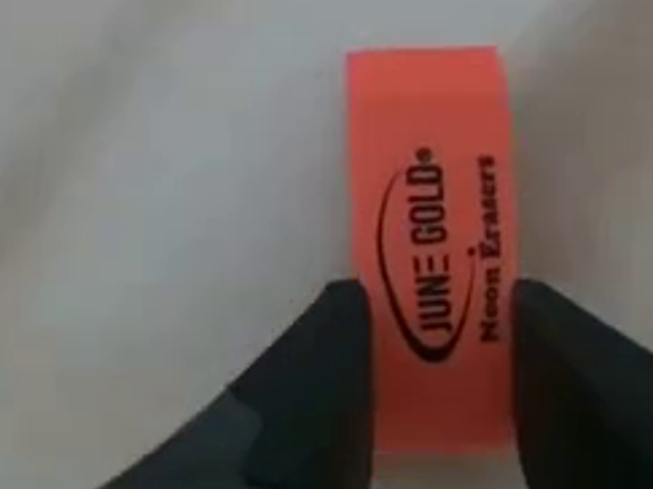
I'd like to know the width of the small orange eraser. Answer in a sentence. It measures about 2.0cm.
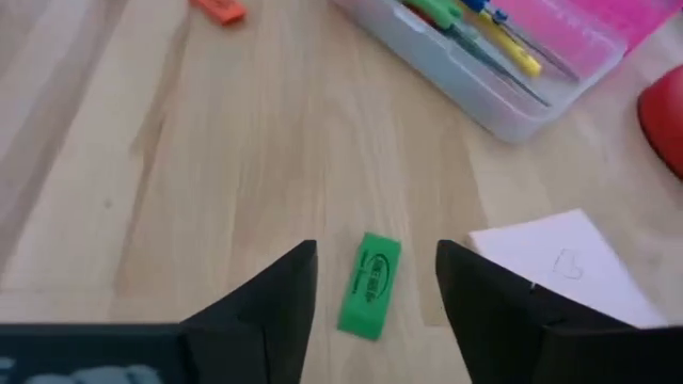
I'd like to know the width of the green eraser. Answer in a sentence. It measures about 2.0cm.
